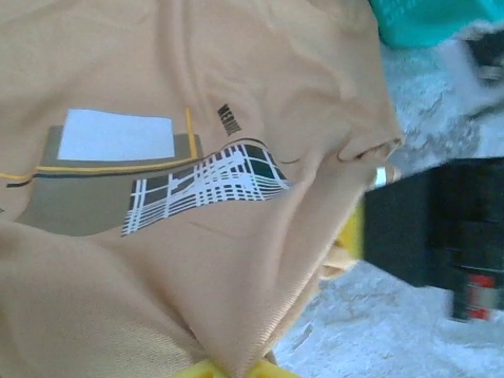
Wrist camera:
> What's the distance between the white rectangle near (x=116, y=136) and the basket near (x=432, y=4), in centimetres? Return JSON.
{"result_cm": 28.5}
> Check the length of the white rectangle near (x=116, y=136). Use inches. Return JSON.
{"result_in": 2.6}
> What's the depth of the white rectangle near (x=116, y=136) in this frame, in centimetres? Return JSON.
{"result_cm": 25.3}
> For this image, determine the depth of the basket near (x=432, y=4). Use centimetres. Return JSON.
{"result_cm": 34.0}
